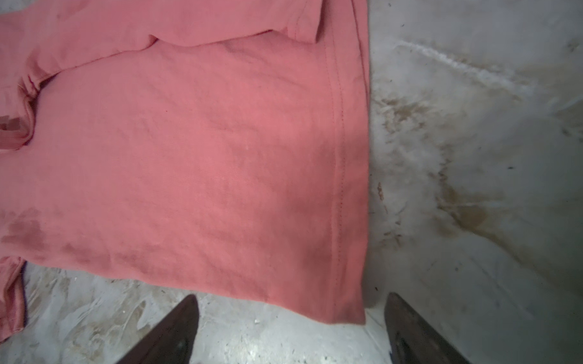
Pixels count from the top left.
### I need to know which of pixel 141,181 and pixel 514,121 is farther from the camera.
The farther one is pixel 141,181.

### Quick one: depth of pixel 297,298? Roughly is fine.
Around 131 mm.

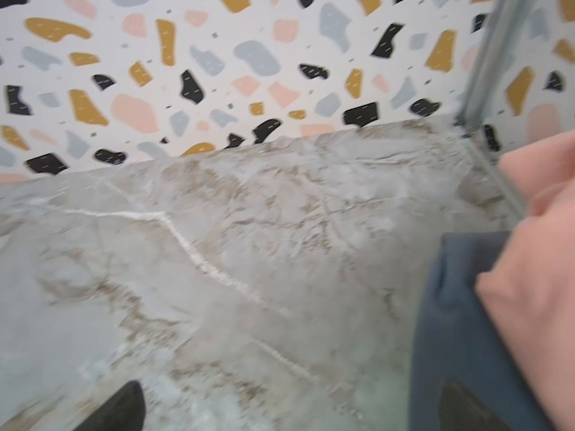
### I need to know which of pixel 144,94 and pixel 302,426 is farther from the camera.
The farther one is pixel 144,94.

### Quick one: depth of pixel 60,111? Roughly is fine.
Around 420 mm.

